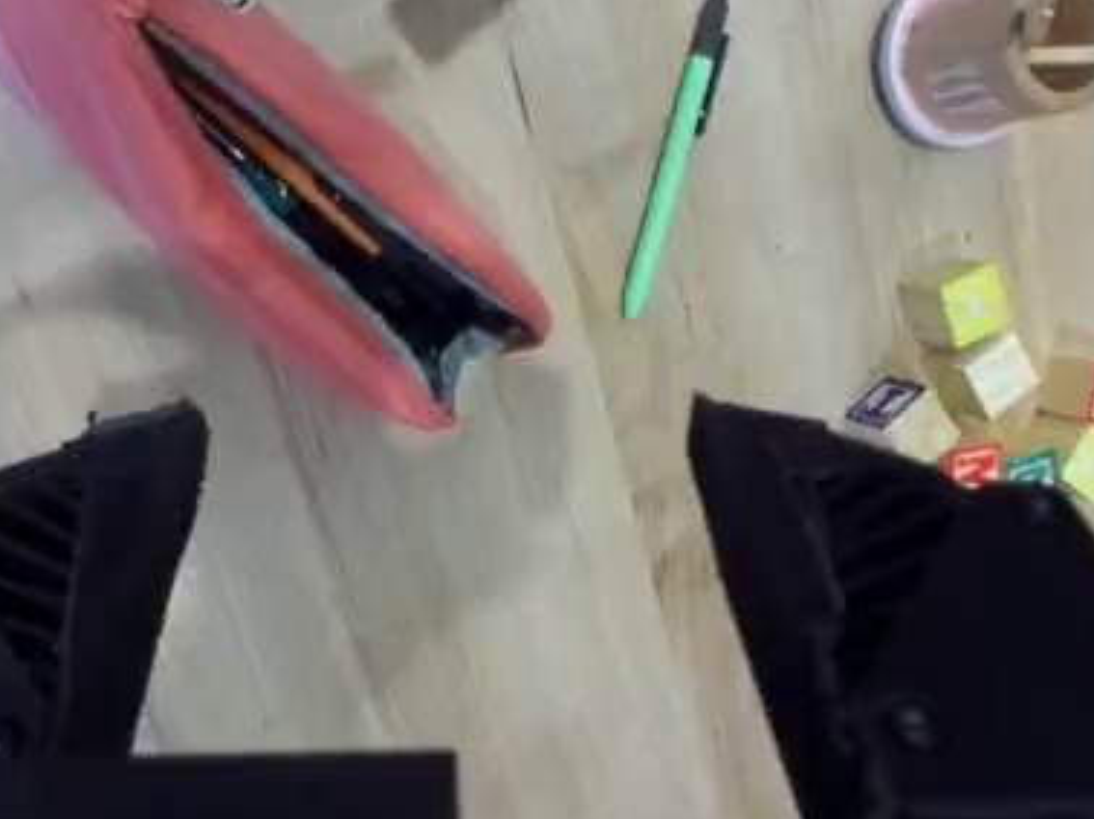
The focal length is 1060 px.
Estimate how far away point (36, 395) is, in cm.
40.8
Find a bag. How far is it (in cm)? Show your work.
Position in the image: (270, 183)
Opposite edges: (150, 235), (318, 59)
Size in the image = sqrt((318 - 150)**2 + (235 - 59)**2) = 243 px
Real size ~ 8.3 cm
Distance = focal length * real size / size in the image = 1060 * 8.3 / 243 = 36.2 cm
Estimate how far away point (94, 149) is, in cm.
35.5
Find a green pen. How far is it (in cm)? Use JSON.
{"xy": [690, 120], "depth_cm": 44.5}
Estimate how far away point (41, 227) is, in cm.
39.9
